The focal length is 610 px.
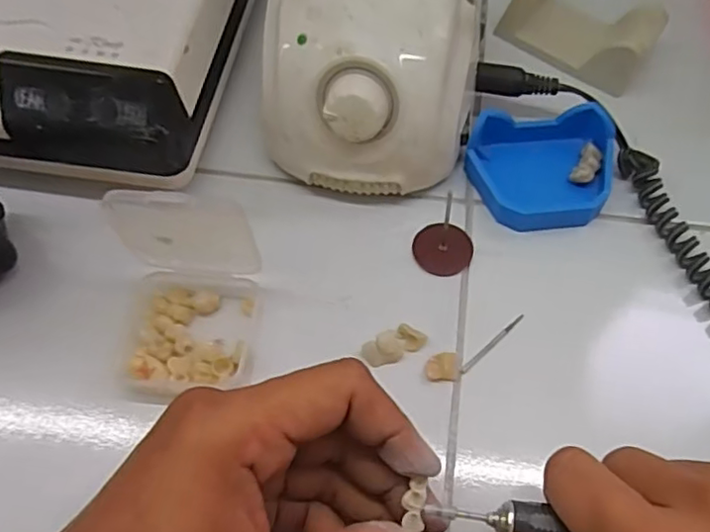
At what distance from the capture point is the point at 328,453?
9.03 inches

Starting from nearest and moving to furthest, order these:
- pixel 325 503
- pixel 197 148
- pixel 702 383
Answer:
pixel 325 503 < pixel 702 383 < pixel 197 148

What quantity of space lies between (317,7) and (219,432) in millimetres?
199

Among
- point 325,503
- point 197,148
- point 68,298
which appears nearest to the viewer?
point 325,503

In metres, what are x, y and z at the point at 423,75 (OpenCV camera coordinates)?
(0.033, -0.088, 0.290)

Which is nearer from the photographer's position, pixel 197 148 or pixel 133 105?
pixel 133 105

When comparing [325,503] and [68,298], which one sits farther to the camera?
[68,298]

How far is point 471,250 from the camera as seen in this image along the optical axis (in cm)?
31.3

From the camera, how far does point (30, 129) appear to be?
30.1cm

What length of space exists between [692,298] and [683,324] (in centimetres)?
1.5

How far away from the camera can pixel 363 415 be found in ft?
0.69

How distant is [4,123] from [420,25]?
0.626 feet

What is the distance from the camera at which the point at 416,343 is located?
28.7 cm

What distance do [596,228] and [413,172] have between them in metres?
0.10

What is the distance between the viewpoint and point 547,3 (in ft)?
1.28

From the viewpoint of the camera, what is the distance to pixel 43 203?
1.118 ft

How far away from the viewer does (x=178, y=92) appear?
297 mm

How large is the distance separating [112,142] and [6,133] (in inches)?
1.87

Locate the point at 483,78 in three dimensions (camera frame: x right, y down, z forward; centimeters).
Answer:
(7.1, -10.2, 33.6)

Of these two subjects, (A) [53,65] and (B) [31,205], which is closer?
(A) [53,65]

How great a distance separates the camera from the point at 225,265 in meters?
0.29

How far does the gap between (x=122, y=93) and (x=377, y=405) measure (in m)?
0.18

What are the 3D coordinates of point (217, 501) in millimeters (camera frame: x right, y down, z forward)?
(-42, 73, 192)
